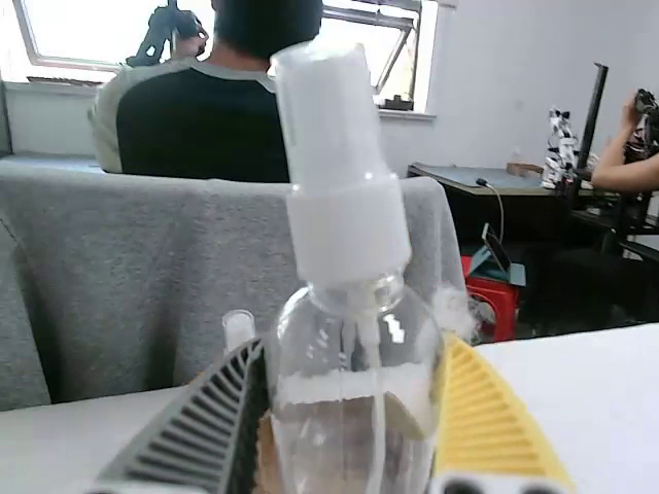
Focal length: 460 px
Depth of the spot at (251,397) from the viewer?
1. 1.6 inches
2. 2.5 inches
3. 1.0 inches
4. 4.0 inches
4.
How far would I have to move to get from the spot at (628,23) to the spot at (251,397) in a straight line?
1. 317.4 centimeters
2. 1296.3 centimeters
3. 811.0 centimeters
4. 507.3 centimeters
1.
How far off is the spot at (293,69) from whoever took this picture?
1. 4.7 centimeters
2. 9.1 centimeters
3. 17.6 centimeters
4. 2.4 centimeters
2.
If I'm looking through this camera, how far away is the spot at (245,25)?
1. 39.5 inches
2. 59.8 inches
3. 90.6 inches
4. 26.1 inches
4.
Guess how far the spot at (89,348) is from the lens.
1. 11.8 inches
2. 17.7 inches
2.
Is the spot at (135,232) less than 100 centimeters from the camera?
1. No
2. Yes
2.
